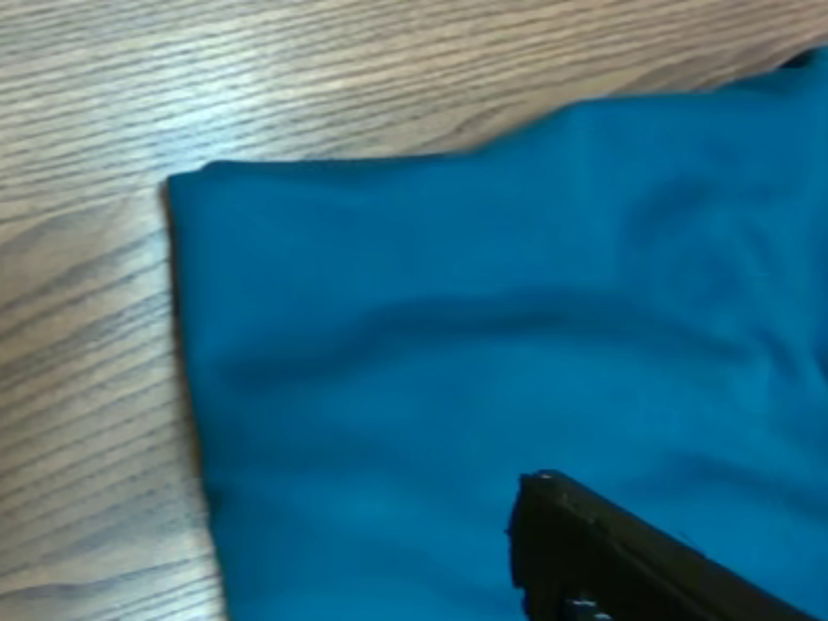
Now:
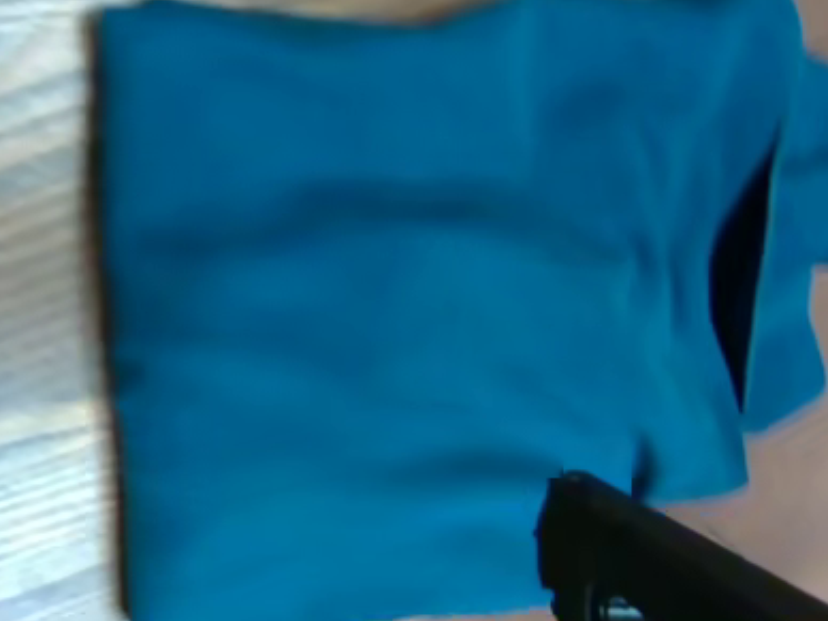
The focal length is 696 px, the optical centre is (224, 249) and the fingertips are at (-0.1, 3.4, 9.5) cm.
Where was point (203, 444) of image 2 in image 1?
[295, 567]
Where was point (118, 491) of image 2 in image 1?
out of view
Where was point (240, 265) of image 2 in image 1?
[315, 388]
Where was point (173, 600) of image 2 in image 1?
out of view
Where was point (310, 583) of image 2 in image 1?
out of view
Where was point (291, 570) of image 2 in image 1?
out of view
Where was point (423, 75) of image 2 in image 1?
[478, 196]
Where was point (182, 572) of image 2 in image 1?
out of view
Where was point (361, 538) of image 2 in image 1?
out of view
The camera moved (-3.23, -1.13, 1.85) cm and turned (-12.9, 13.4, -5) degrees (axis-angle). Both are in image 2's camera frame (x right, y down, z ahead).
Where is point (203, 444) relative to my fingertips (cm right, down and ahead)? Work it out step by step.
Match in image 1: (295, 567)
Lens distortion: small
With the camera's turn undone = (295, 567) rotated by (12.9, -13.4, 5) degrees = (112, 391)
Disparity in x = 112 - 203 = -91 px
Pixels from centre = 112 - 224 = -112 px
Depth = (focal length * move right - pixels from centre * move ahead) / disparity = (696 * (-3.23) - (-112) * 1.85) / (-91) = (-2248.08 - (-207.2)) / (-91) = -2040.88 / (-91) = 22.4 cm
Right of the camera = (x - centre x) * depth / focal length = (203 - 224) * 22.4 / 696 = -0.7 cm
Down from the camera = (y - centre y) * depth / focal length = (444 - 249) * 22.4 / 696 = 6.3 cm
From the fingertips = (right, down, depth) - fingertips = (-0.7, 6.3, 22.4) - (-0.1, 3.4, 9.5) = (-0.6, 2.9, 12.9) cm
Is that point where the fingertips would close? no
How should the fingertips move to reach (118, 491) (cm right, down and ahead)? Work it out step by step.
Match in image 1: out of view, so can't triangulate
Estimated depth ≈ 25.7 cm
Right of the camera = (x - centre x) * depth / focal length = (118 - 224) * 25.7 / 696 = -3.9 cm
Down from the camera = (y - centre y) * depth / focal length = (491 - 249) * 25.7 / 696 = 8.9 cm
From the fingertips = (right, down, depth) - fingertips = (-3.9, 8.9, 25.7) - (-0.1, 3.4, 9.5) = (-3.8, 5.5, 16.2) cm
Is that point where the fingertips would close? no
